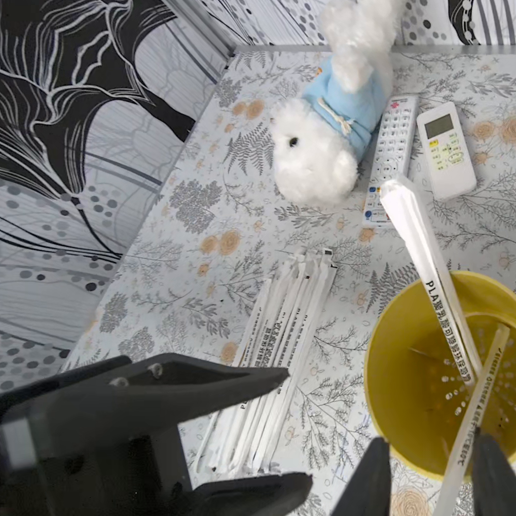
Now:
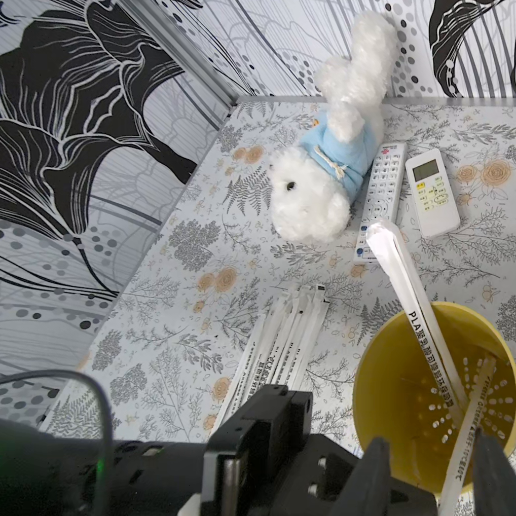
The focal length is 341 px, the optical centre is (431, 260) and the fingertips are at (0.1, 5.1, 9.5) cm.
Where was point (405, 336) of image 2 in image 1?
[420, 304]
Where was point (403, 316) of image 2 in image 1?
[418, 283]
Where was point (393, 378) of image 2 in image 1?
[404, 348]
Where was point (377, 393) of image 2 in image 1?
[389, 363]
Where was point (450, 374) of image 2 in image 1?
[467, 346]
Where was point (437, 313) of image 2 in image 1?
[454, 280]
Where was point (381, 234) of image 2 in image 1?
[397, 192]
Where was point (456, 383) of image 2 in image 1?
[473, 355]
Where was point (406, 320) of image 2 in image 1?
[422, 287]
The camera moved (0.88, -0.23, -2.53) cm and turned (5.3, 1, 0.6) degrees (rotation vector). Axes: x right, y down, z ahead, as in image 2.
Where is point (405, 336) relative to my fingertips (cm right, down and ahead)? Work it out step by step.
Match in image 1: (420, 304)
Lens distortion: small
With the camera's turn undone = (420, 304) rotated by (-5.3, -1, -0.6) degrees = (414, 337)
Shift in x = 414 − 405 = 9 px, too small to triangulate
Estimated depth ≈ 26.8 cm
Right of the camera ≈ -2.0 cm
Down from the camera ≈ 5.5 cm
Offset = (right, down, depth) − fingertips = (-2.0, 5.5, 26.8) − (0.1, 5.1, 9.5) = (-2.1, 0.4, 17.3) cm
Between the fingers? no
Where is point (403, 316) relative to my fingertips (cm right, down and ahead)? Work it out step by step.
Match in image 1: (418, 283)
Lens distortion: small
With the camera's turn undone = (418, 283) rotated by (-5.3, -1, -0.6) degrees = (412, 315)
Shift in x = 412 − 403 = 9 px, too small to triangulate
Estimated depth ≈ 25.1 cm
Right of the camera ≈ -2.1 cm
Down from the camera ≈ 3.8 cm
Offset = (right, down, depth) − fingertips = (-2.1, 3.8, 25.1) − (0.1, 5.1, 9.5) = (-2.2, -1.3, 15.6) cm
Between the fingers? no
